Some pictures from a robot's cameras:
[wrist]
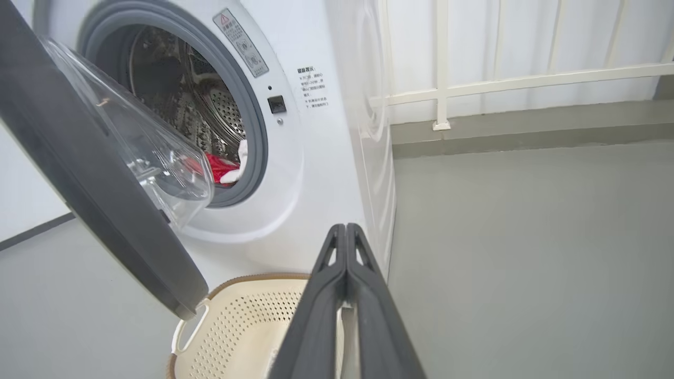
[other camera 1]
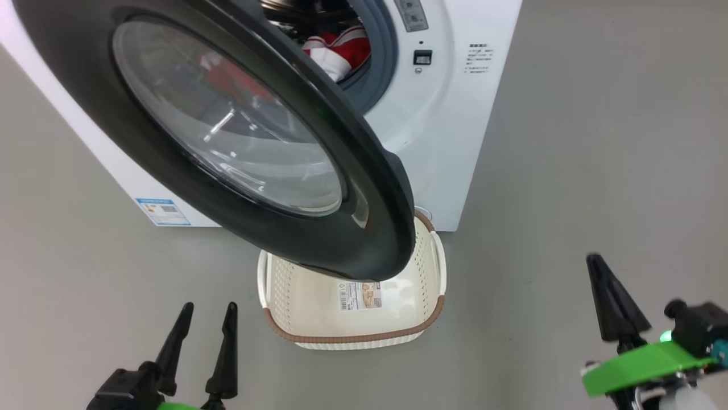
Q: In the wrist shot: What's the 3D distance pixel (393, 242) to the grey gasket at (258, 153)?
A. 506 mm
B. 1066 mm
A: A
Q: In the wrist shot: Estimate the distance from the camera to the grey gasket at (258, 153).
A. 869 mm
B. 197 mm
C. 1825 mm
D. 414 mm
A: D
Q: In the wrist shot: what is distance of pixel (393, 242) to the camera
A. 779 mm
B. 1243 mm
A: A
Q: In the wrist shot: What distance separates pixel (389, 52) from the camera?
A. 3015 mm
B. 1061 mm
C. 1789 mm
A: B
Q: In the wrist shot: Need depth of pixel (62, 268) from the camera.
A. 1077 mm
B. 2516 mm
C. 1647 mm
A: A
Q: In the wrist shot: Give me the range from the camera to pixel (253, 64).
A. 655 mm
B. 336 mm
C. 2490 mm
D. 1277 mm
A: B
